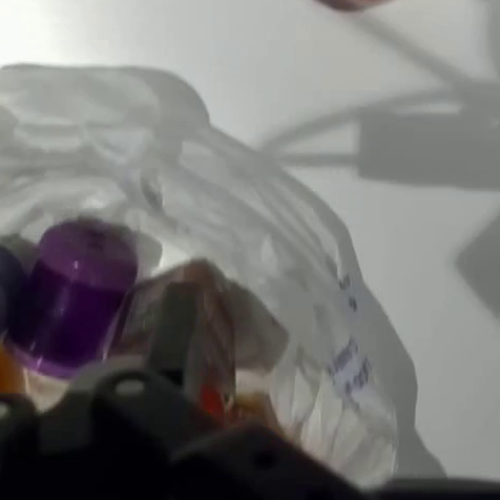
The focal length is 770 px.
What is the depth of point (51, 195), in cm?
34.4
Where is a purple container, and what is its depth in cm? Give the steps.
Location: (64, 329)
Endpoints: (49, 374), (100, 222)
Apparent span = sqrt((100 - 49)**2 + (374 - 222)**2) = 160 px
Physical span ~ 7.3 cm
Distance from the camera = focal length * physical span / apparent span = 770 * 7.3 / 160 = 35.1 cm
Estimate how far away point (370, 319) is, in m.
0.394
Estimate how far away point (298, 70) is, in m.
0.359
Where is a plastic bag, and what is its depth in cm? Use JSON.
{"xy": [49, 145], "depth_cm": 30.7}
